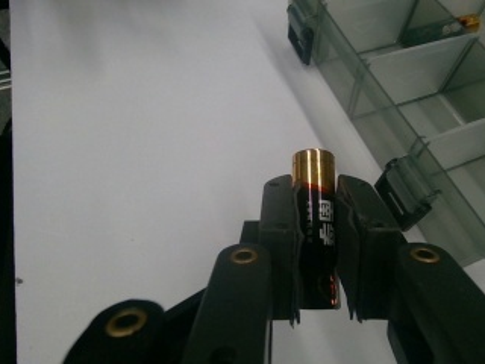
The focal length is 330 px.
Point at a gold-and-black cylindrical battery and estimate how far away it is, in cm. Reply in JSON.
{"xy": [312, 161], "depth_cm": 10.0}
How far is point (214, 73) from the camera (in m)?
0.21
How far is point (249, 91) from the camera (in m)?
0.20
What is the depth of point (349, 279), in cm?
8.1
